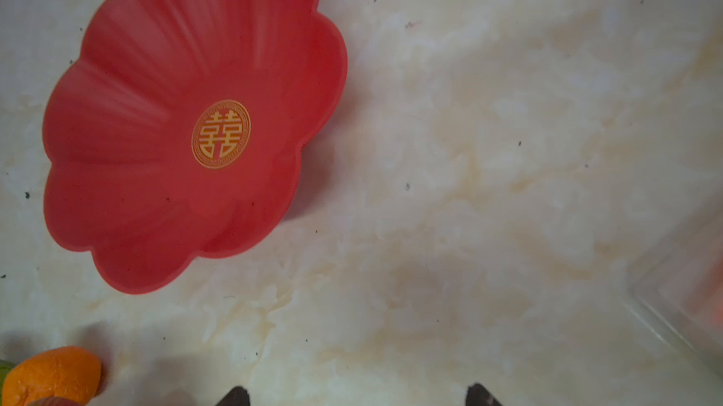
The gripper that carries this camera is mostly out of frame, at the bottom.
The small orange at (x=62, y=372) is located 236 mm from the end effector's fingertips.
Relative to where the jaws point in the wrist view, the scalloped red fruit bowl at (x=196, y=94) is 87 mm up.
Looking down the gripper's axis, the fingertips are behind the scalloped red fruit bowl at (x=196, y=94) by 225 mm.
